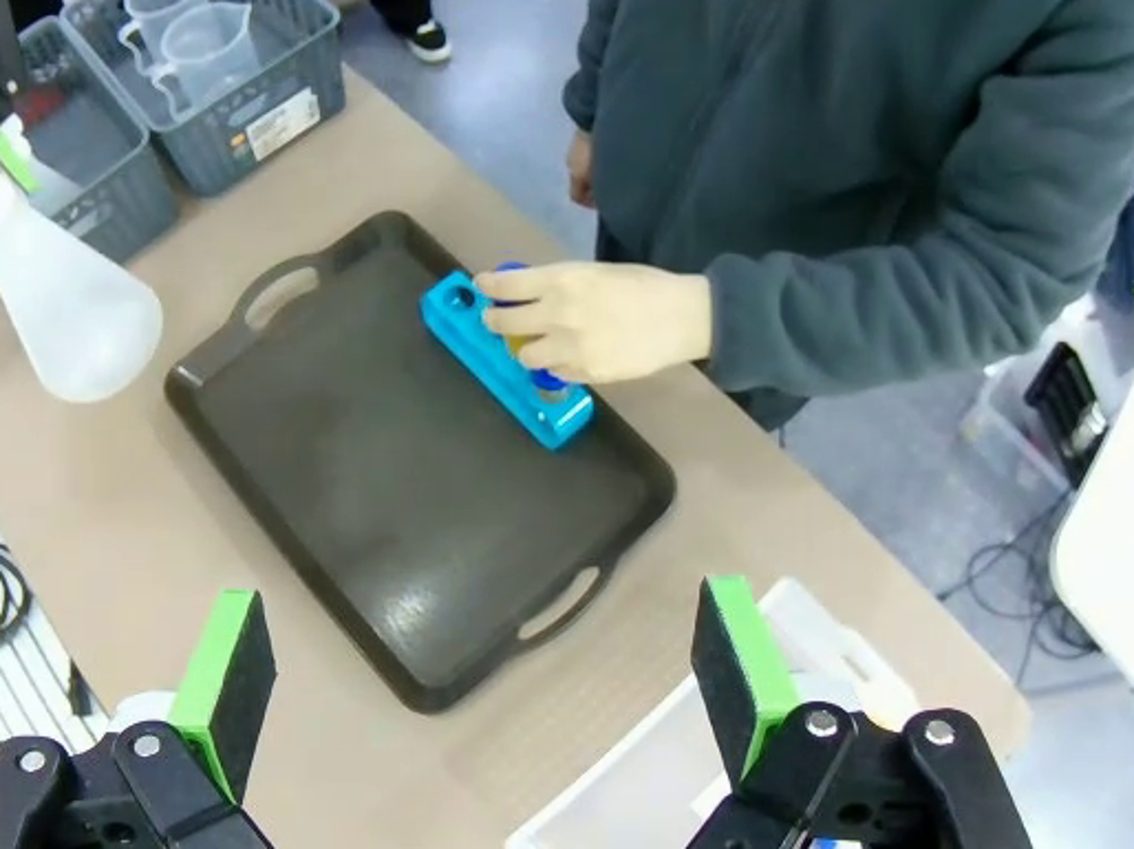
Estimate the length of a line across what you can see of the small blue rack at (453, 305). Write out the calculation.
True size ~ 17.5 cm
Edge pixels: (432, 289), (579, 432)
Size in pixels = sqrt((579 - 432)**2 + (432 - 289)**2) = 205 px
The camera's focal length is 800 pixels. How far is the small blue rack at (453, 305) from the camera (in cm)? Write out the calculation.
Depth = focal length * true size / size in pixels = 800 * 17.5 / 205 = 68.3 cm
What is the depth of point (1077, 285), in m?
0.441
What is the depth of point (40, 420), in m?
0.720
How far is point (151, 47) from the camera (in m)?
0.838
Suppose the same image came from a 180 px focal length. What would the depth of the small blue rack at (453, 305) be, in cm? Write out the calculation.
Depth = focal length * true size / size in pixels = 180 * 17.5 / 205 = 15.4 cm
